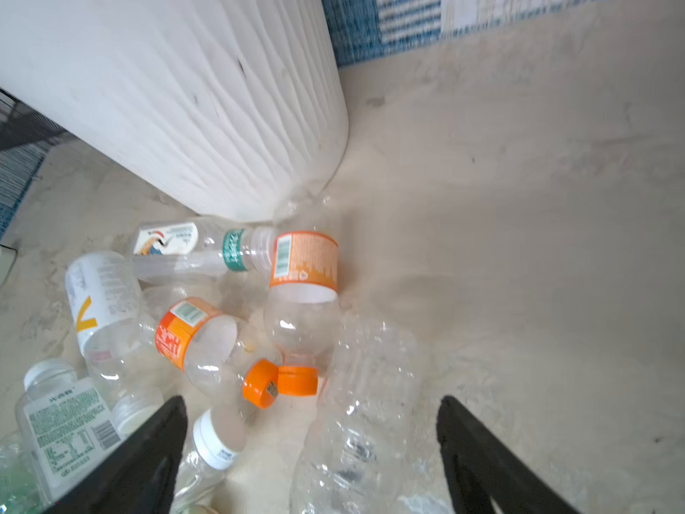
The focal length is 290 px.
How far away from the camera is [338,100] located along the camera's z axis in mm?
285

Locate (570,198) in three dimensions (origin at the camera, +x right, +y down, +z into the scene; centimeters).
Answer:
(17.4, -4.2, 24.3)

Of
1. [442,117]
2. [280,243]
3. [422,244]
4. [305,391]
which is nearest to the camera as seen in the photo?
[305,391]

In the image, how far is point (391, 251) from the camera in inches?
10.50

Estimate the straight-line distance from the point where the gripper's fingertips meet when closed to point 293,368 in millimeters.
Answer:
120

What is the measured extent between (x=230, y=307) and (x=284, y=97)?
0.196 m

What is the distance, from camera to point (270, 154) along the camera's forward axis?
23.6cm

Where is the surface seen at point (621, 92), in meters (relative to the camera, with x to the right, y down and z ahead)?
(0.227, -0.127, 0.262)

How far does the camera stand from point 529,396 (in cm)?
20.6

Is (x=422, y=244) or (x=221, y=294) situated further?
(x=221, y=294)

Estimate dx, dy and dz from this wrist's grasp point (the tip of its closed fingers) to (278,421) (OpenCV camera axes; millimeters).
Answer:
(-44, 80, 147)

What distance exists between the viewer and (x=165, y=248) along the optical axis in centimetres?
26.9

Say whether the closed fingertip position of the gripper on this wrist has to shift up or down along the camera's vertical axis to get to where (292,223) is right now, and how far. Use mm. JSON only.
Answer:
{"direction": "up", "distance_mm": 76}

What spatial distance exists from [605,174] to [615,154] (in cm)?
1.8

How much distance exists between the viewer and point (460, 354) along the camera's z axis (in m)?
0.224

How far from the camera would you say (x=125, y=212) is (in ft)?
1.341

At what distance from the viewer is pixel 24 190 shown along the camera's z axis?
1.908ft

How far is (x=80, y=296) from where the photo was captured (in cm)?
26.9

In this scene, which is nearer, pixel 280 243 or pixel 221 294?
pixel 280 243

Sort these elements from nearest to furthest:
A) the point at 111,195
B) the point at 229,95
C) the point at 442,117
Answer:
the point at 229,95 → the point at 442,117 → the point at 111,195

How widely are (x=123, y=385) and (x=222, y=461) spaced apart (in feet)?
0.404

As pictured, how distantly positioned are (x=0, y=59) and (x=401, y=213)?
27.8 cm

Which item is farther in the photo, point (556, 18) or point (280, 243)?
point (556, 18)

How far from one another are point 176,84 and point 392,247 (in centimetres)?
19.9

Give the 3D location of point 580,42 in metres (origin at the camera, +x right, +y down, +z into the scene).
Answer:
(0.217, -0.186, 0.290)

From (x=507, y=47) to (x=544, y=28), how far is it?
0.035 meters

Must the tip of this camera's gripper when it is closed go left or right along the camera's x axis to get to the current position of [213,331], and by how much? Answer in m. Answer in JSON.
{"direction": "left", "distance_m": 0.098}
